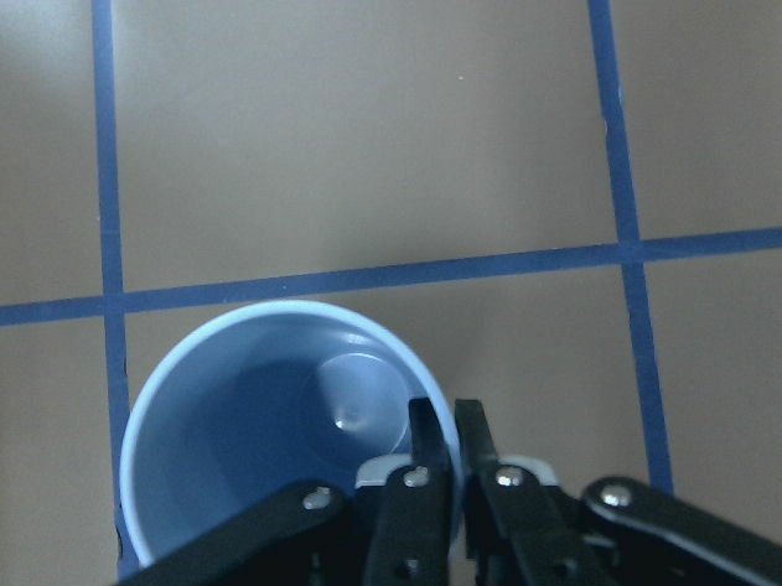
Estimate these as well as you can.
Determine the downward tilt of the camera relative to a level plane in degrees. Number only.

79

